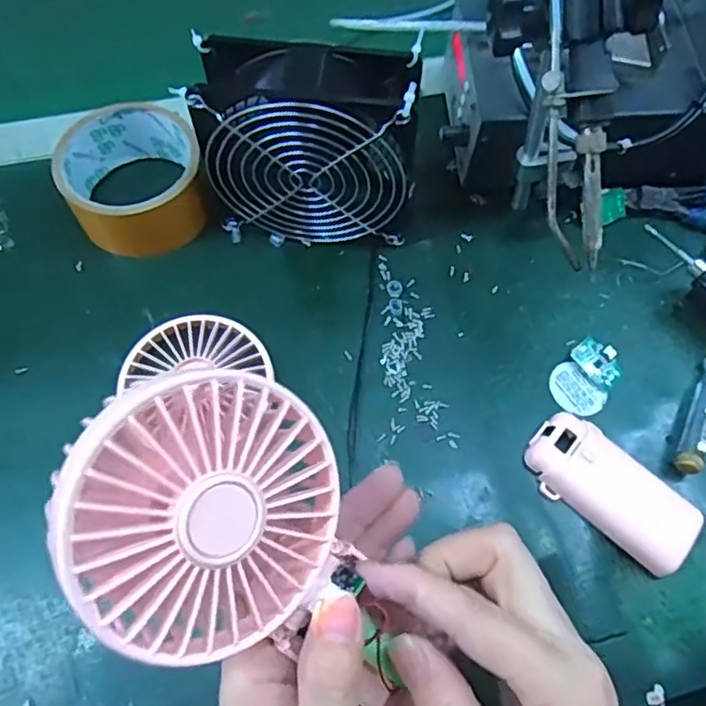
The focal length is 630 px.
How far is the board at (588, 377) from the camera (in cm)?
37.7
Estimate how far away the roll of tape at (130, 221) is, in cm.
40.8
